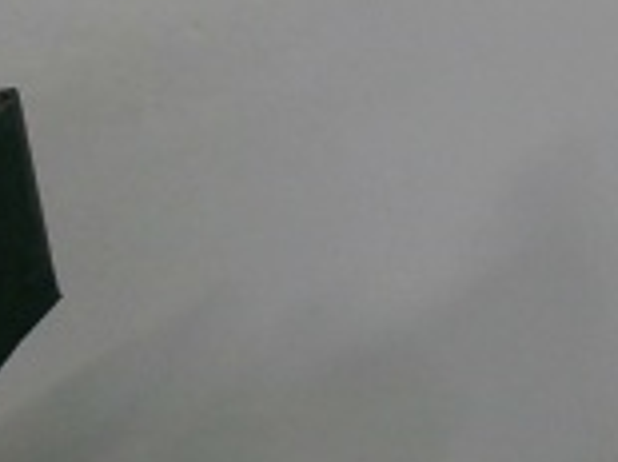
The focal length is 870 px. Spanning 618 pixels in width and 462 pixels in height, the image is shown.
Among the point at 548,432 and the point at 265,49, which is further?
the point at 265,49

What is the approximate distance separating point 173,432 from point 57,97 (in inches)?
2.36

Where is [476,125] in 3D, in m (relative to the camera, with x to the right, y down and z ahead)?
(0.031, -0.020, 0.157)

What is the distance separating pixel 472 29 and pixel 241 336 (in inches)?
3.14

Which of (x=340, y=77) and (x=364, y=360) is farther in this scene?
(x=340, y=77)

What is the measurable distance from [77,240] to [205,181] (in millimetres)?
22

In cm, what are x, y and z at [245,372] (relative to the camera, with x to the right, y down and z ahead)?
(-0.9, 2.0, 12.9)

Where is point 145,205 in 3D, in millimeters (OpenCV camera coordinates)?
(-25, -4, 140)

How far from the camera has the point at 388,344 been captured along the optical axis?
13.3cm

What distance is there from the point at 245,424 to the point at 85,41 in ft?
0.24

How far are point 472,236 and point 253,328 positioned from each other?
40 mm

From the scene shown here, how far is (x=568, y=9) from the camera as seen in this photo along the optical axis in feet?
0.58

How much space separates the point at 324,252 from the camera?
0.459ft

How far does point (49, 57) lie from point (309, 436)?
78 millimetres

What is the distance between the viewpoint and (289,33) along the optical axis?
0.16 metres

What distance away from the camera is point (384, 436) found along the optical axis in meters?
0.13

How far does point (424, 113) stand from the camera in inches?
6.18

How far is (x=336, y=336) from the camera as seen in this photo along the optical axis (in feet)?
0.44

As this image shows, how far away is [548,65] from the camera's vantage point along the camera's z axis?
167 millimetres

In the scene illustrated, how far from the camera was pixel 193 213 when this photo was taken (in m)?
0.14
